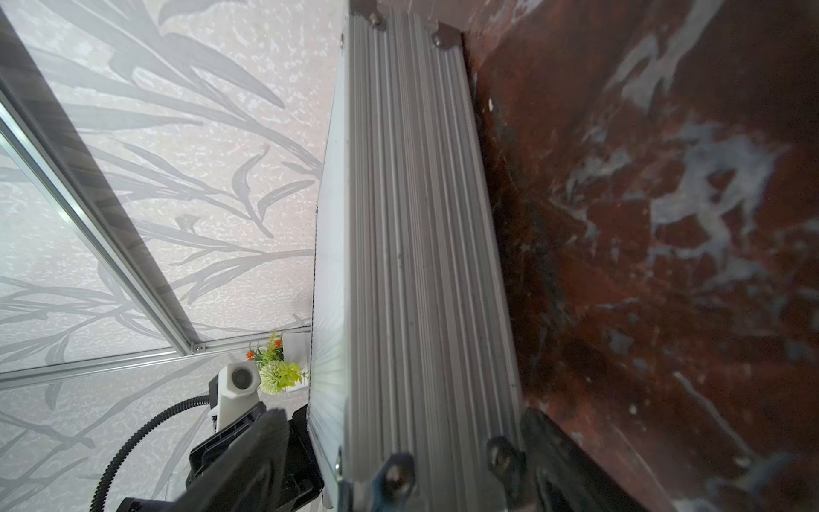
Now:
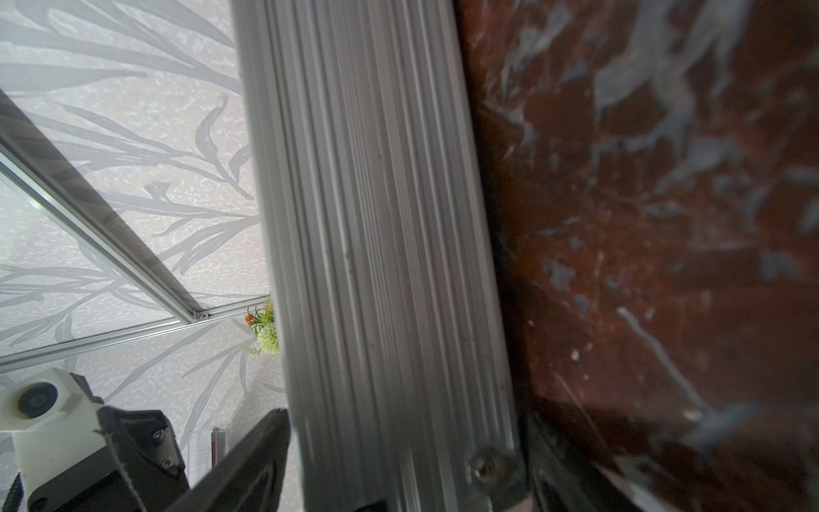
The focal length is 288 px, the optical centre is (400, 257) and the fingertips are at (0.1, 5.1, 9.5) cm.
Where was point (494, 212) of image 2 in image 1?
[553, 284]
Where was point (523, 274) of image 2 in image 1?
[581, 337]
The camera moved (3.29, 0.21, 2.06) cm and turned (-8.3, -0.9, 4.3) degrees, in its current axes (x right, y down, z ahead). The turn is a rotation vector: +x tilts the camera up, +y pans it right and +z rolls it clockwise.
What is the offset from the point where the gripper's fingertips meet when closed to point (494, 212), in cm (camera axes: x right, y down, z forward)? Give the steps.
Match in image 1: (553, 284)
Lens distortion: small
Corrected for the turn = (553, 284) rotated by (8.3, 0.9, -4.3) degrees = (559, 230)
Shift in x = 559 - 494 = 65 px
Pixels from centre = 559 - 400 = 159 px
Depth = (focal length * move right - pixels from centre * move ahead) / shift = (288 * 3.29 - 159 * 2.06) / 65 = (947.52 - 327.54) / 65 = 619.98 / 65 = 9.5 cm
Right of the camera = (x - centre x) * depth / focal length = (494 - 400) * 9.5 / 288 = 3.1 cm
Down from the camera = (y - centre y) * depth / focal length = (212 - 257) * 9.5 / 288 = -1.5 cm
From the fingertips = (right, down, depth) - fingertips = (3.1, -1.5, 9.5) - (0.1, 5.1, 9.5) = (3.0, -6.6, 0.0) cm
Between the fingers? no
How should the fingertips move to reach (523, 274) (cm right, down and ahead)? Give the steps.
Match in image 1: (581, 337)
Lens distortion: small
Corrected for the turn = (581, 337) rotated by (8.3, 0.9, -4.3) degrees = (586, 281)
Shift in x = 586 - 523 = 63 px
Pixels from centre = 586 - 400 = 186 px
Depth = (focal length * move right - pixels from centre * move ahead) / shift = (288 * 3.29 - 186 * 2.06) / 63 = (947.52 - 383.16) / 63 = 564.36 / 63 = 9.0 cm
Right of the camera = (x - centre x) * depth / focal length = (523 - 400) * 9.0 / 288 = 3.8 cm
Down from the camera = (y - centre y) * depth / focal length = (274 - 257) * 9.0 / 288 = 0.5 cm
From the fingertips = (right, down, depth) - fingertips = (3.8, 0.5, 9.0) - (0.1, 5.1, 9.5) = (3.7, -4.6, -0.5) cm
Between the fingers? no
